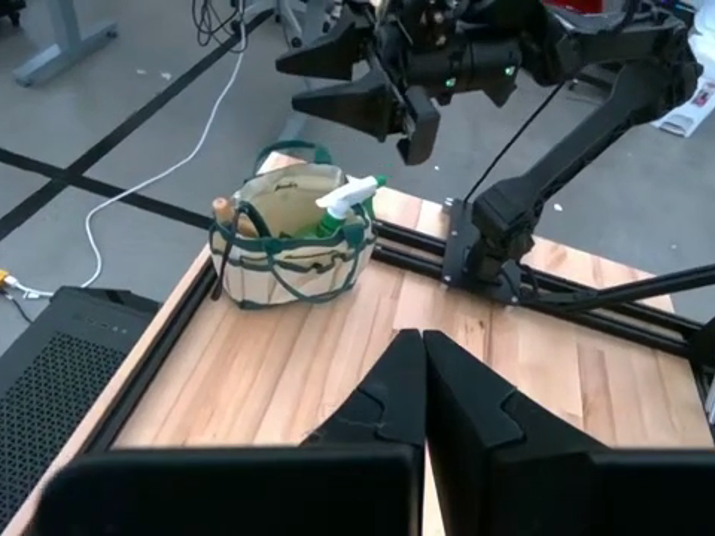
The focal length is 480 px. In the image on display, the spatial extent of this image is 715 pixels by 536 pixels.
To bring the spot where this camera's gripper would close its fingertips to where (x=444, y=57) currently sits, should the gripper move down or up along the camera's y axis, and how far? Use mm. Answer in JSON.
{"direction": "up", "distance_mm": 196}

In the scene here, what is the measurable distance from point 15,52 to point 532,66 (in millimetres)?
2854

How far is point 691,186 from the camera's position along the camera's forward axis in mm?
2945

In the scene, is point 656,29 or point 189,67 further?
point 189,67

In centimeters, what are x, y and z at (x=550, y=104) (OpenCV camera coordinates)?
(136.6, -115.3, 334.4)

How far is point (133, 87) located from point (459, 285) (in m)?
2.33

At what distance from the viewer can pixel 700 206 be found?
2.80m

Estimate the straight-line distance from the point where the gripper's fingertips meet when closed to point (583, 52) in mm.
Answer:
460

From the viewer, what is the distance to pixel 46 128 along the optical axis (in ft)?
6.89

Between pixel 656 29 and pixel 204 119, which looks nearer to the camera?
pixel 656 29

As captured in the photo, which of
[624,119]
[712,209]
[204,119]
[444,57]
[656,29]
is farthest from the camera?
[712,209]

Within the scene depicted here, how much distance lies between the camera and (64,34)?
2.45 m

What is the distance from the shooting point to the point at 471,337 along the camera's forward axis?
684 mm

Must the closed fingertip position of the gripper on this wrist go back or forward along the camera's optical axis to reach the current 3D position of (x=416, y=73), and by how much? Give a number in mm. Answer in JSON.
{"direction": "forward", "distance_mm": 285}

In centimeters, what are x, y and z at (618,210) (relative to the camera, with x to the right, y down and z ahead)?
(144.2, -31.6, 258.4)

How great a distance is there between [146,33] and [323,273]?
2.88 metres

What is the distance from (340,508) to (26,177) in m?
2.27

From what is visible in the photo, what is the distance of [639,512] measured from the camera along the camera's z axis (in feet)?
0.12

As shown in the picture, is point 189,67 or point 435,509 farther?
point 189,67

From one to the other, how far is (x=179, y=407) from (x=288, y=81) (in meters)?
2.56

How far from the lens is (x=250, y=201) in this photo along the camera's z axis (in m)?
0.59

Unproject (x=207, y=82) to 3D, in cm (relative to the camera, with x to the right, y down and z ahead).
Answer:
(-79.7, -99.2, 261.5)

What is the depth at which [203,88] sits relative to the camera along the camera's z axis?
2.56 m

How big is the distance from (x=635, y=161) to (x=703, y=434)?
9.411 ft

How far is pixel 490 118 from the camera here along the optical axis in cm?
300.4

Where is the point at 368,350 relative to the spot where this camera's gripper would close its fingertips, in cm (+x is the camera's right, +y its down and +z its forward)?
(0.0, 8.9, 52.6)

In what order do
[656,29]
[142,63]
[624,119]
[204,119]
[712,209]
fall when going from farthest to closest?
[712,209], [142,63], [204,119], [624,119], [656,29]
